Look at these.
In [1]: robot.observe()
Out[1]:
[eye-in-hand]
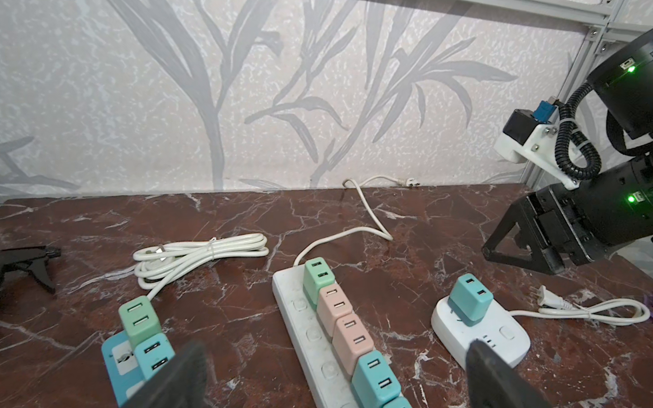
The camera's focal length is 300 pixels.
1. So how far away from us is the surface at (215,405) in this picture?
32 centimetres.
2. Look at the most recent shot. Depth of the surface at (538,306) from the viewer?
47 centimetres.
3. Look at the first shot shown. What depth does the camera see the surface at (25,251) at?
42 centimetres.
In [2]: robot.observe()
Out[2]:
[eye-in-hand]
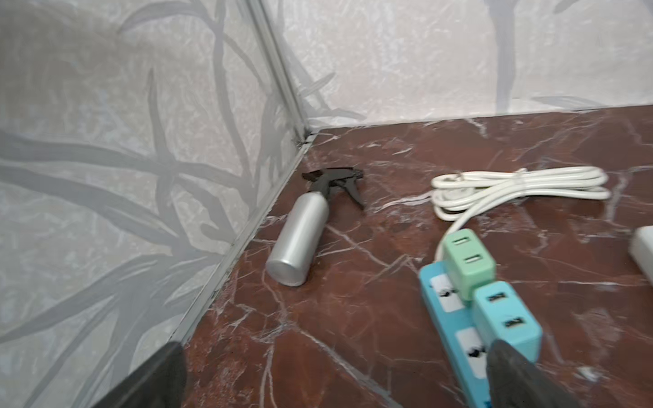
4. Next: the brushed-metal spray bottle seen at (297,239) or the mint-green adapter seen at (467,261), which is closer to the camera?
The mint-green adapter.
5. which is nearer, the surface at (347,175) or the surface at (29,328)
The surface at (29,328).
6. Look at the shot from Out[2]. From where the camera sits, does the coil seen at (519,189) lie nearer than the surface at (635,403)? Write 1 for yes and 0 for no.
0
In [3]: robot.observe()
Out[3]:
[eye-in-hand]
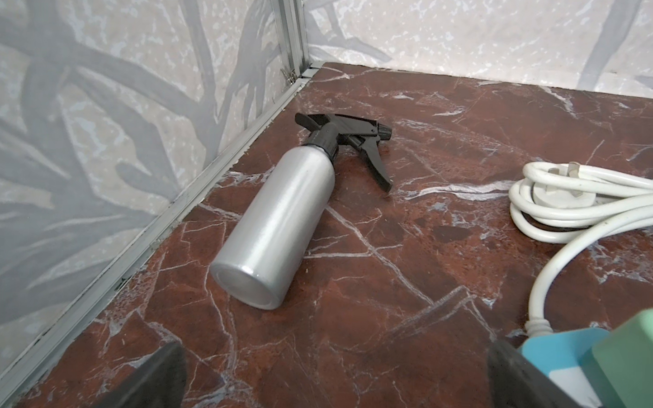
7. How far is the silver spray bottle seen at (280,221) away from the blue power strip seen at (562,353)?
16 centimetres.
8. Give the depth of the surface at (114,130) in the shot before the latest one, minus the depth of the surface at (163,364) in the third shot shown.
27 centimetres.
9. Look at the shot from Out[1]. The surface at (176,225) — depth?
53 centimetres.
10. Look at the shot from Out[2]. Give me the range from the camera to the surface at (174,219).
43 centimetres.
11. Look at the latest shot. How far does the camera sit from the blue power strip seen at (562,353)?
14 centimetres.
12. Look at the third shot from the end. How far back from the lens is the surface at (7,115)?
51 centimetres.
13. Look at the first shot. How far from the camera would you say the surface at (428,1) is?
55 centimetres.
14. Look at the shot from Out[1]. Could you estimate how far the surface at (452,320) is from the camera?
39 centimetres.
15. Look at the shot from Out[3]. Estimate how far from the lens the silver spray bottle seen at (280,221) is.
20 centimetres.
